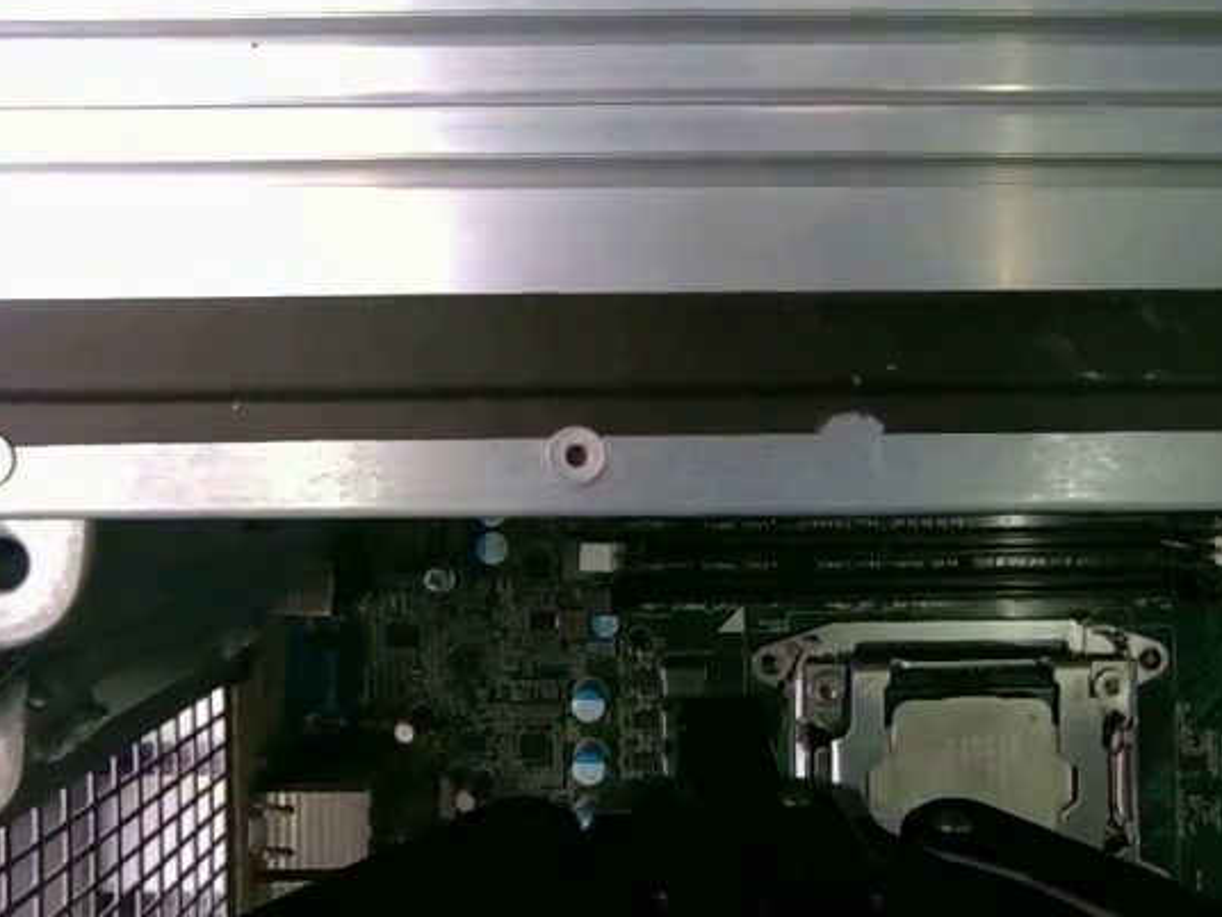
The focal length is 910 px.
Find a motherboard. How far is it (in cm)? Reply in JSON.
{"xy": [1166, 690], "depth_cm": 22.3}
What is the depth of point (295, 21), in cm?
24.8
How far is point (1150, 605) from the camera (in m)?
0.223
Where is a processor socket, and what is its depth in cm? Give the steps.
Pixel: (1004, 712)
Endpoints: (789, 707), (1134, 740)
Size in pixels = √((1134 - 789)² + (740 - 707)²) = 347 px
Real size ≈ 8.4 cm
Depth = focal length × real size / size in pixels = 910 × 8.4 / 347 = 22.0 cm
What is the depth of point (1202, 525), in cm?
21.1
